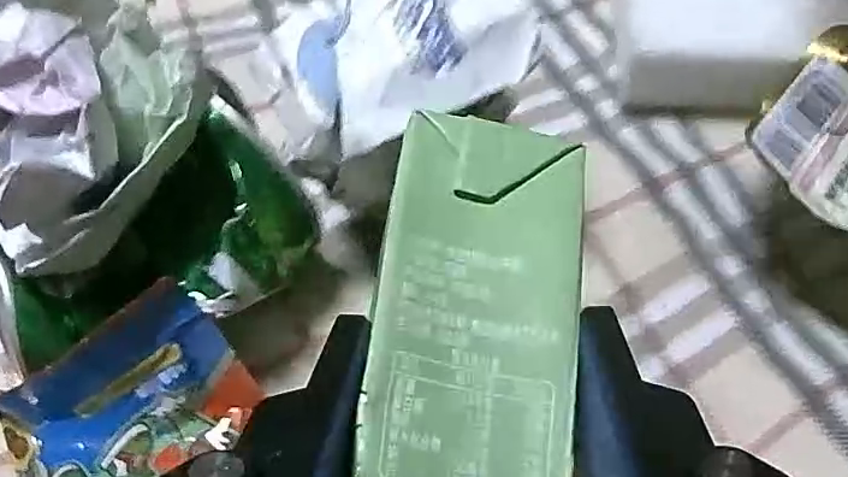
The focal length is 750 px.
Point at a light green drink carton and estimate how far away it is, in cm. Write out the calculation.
Location: (473, 316)
Edges: (365, 374), (576, 384)
Size in pixels = √((576 − 365)² + (384 − 374)²) = 211 px
True size ≈ 3.1 cm
Depth = focal length × true size ÷ size in pixels = 750 × 3.1 ÷ 211 = 11.0 cm
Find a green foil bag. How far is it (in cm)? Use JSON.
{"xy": [214, 219], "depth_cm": 14.6}
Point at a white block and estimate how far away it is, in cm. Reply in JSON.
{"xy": [719, 27], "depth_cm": 20.8}
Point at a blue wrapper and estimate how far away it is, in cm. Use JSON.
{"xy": [130, 400], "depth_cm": 12.3}
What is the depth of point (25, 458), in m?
0.119
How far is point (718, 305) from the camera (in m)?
0.183
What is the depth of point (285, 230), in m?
0.154
